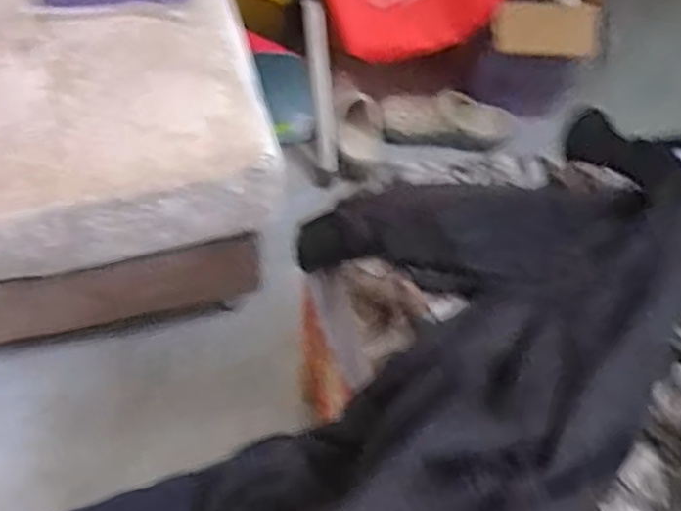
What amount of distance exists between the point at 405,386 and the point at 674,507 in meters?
0.232

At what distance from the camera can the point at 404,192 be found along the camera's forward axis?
0.791 meters

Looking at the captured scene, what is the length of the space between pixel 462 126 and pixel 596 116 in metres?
0.614

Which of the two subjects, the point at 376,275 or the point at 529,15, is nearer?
the point at 376,275

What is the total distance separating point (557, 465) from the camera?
1.730 ft

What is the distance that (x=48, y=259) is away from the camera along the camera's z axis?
967mm

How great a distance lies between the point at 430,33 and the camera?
1.425 m

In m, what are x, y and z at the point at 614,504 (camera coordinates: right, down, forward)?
(0.221, 0.205, 0.620)

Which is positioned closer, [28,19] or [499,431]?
[499,431]

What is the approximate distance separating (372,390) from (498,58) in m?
0.924

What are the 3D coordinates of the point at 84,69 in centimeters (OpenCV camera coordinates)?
(-40.0, -29.2, 106.4)

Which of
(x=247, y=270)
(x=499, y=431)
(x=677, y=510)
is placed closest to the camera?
(x=499, y=431)

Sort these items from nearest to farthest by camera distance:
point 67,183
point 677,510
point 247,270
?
point 677,510, point 67,183, point 247,270

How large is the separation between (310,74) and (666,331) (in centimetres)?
96.2

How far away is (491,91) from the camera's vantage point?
1.484 meters

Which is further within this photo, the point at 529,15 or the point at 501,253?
the point at 529,15

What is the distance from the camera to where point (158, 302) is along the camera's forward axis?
3.756 feet

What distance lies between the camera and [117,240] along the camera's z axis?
980 millimetres

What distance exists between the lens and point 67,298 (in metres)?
1.055

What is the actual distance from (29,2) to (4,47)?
89mm

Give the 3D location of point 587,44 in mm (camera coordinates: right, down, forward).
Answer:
(422, -368, 1343)

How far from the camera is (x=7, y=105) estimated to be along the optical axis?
99.1 centimetres

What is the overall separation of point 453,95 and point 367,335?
88.1 cm
